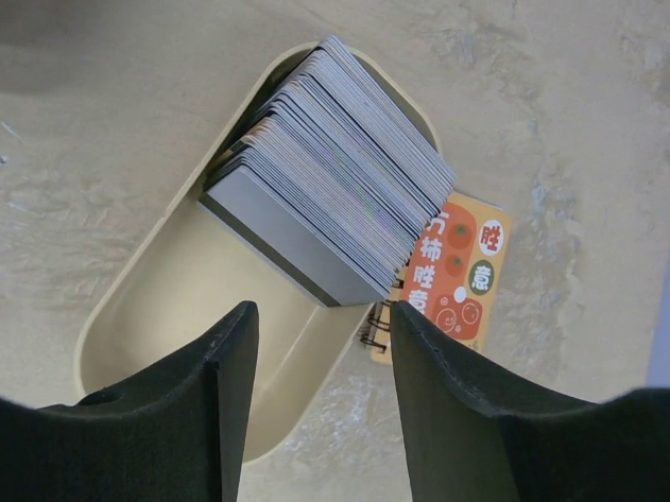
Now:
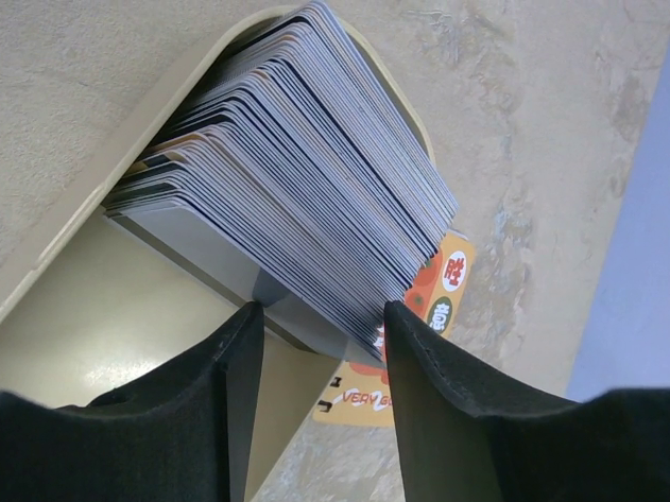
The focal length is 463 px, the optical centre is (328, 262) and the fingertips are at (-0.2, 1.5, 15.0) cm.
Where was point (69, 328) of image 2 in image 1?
[183, 278]
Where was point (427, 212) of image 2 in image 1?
[425, 177]
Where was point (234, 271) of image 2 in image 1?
[276, 226]
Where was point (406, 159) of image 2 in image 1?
[403, 137]
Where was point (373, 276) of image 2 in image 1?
[386, 227]
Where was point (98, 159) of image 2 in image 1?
[200, 156]
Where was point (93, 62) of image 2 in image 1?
[197, 97]
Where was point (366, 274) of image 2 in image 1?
[380, 225]
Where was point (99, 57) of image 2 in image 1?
[200, 94]
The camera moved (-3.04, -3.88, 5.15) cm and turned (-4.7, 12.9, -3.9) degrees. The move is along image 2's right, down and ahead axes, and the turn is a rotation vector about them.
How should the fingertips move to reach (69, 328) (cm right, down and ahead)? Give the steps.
In image 1: (183, 278)
Lens distortion: small
Without the rotation = (183, 278) rotated by (4.7, -12.9, 3.9) degrees = (58, 225)
Disparity in y = 225 − 328 = -103 px
Pixels from centre = 225 − 262 = -37 px
Depth = (focal length × move down − pixels from centre × move ahead) ÷ disparity = (463 × (-3.88) − (-37) × 5.15) ÷ (-103) = (-1796.44 − (-190.55)) ÷ (-103) = -1605.89 ÷ (-103) = 15.6 cm
Right of the camera = (x − centre x) × depth ÷ focal length = (69 − 328) × 15.6 ÷ 463 = -8.7 cm
Down from the camera = (y − centre y) × depth ÷ focal length = (328 − 262) × 15.6 ÷ 463 = 2.2 cm
From the fingertips = (right, down, depth) − fingertips = (-8.7, 2.2, 15.6) − (-0.2, 1.5, 15.0) = (-8.5, 0.7, 0.6) cm
Between the fingers? no
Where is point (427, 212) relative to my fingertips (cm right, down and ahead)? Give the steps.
In image 1: (425, 177)
Lens distortion: small
Without the rotation = (425, 177) rotated by (4.7, -12.9, 3.9) degrees = (327, 143)
Disparity in x = 327 − 427 = -100 px
Pixels from centre = 327 − 328 = -1 px
Depth = (focal length × move right − pixels from centre × move ahead) ÷ disparity = (463 × (-3.04) − (-1) × 5.15) ÷ (-100) = (-1407.52 − (-5.15)) ÷ (-100) = -1402.37 ÷ (-100) = 14.0 cm
Right of the camera = (x − centre x) × depth ÷ focal length = (427 − 328) × 14.0 ÷ 463 = 3.0 cm
Down from the camera = (y − centre y) × depth ÷ focal length = (212 − 262) × 14.0 ÷ 463 = -1.5 cm
From the fingertips = (right, down, depth) − fingertips = (3.0, -1.5, 14.0) − (-0.2, 1.5, 15.0) = (3.2, -3.0, -1.0) cm
Between the fingers? no
